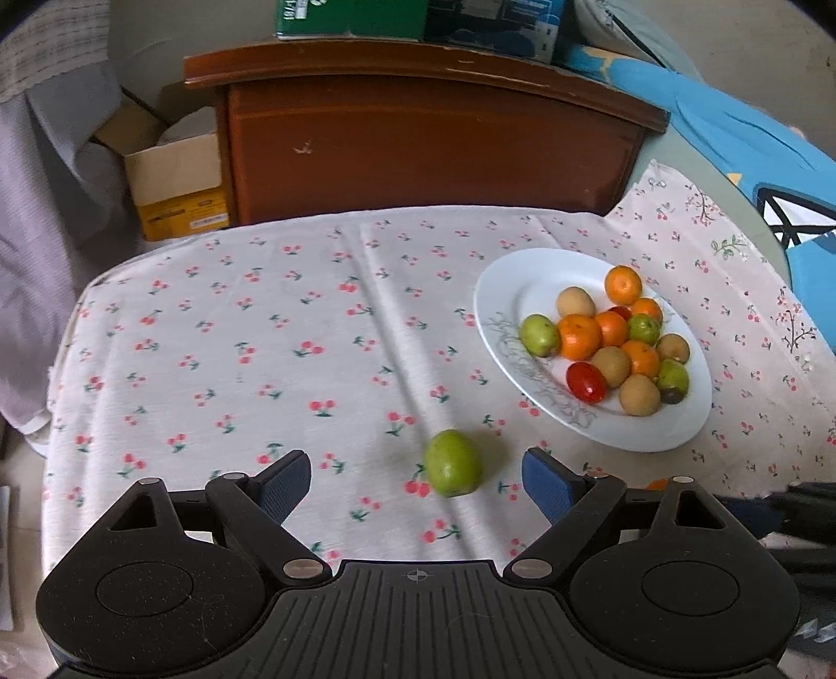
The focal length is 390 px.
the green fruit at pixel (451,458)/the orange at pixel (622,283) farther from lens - the orange
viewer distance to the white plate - 30 cm
